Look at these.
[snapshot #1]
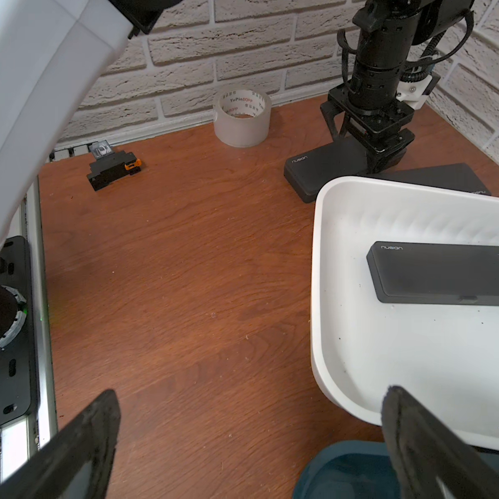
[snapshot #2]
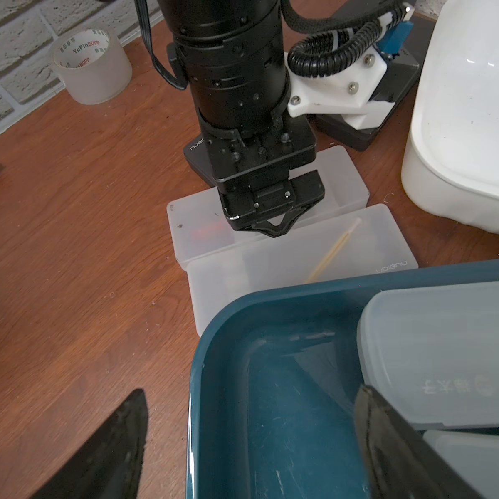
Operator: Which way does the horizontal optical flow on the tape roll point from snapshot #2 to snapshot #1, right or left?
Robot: right
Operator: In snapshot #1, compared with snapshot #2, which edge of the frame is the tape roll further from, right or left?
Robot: left
